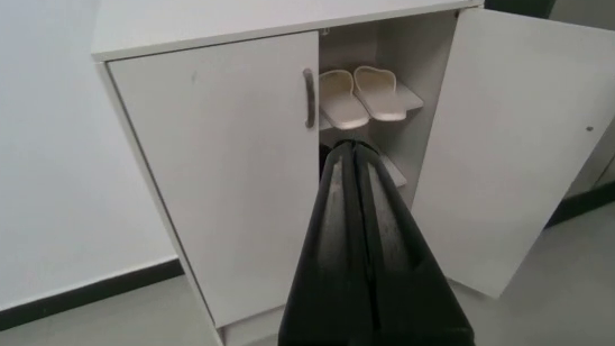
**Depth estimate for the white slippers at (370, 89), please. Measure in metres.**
About 0.705 metres.

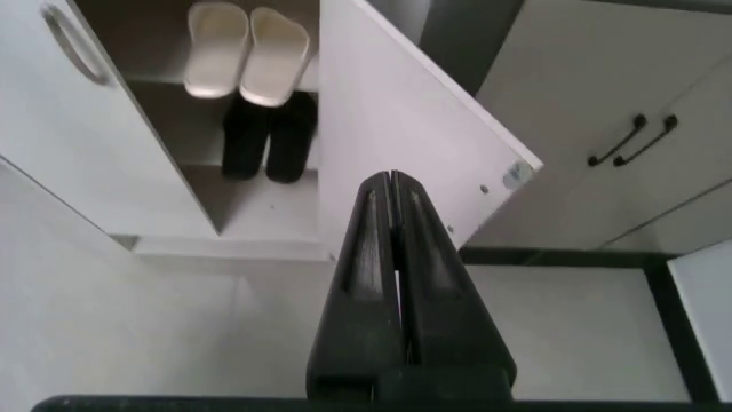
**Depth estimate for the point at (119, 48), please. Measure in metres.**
About 0.595 metres.

